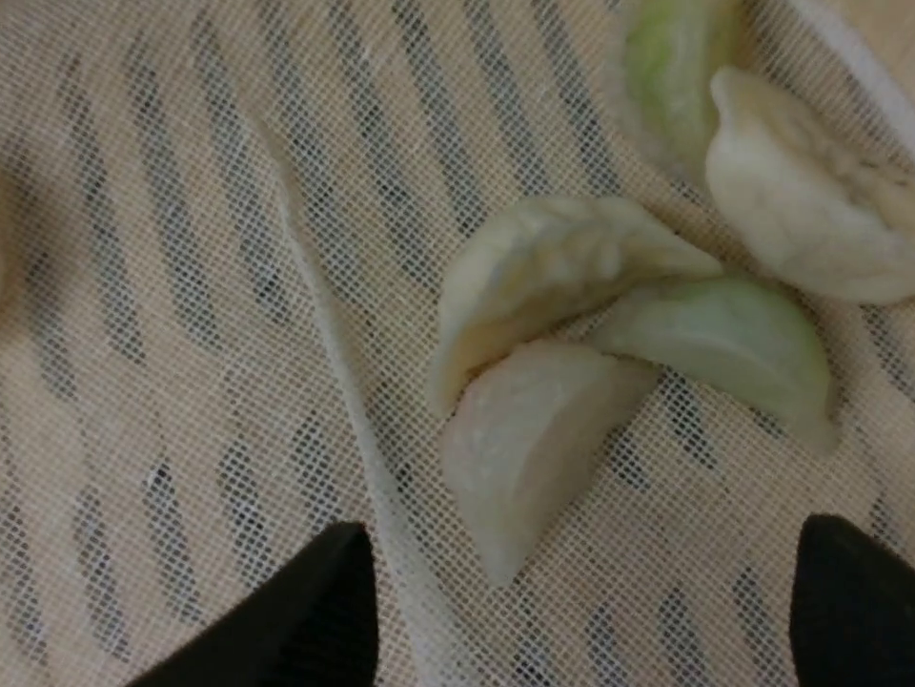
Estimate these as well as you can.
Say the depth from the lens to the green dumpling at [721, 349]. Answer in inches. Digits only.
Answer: 6.1
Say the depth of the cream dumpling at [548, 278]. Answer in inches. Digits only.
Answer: 6.0
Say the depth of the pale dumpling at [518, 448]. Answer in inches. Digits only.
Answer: 5.8
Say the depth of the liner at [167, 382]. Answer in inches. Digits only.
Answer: 6.2
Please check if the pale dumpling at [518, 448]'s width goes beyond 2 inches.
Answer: no
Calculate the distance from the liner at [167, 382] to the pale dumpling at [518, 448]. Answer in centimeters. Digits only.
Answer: 6.6
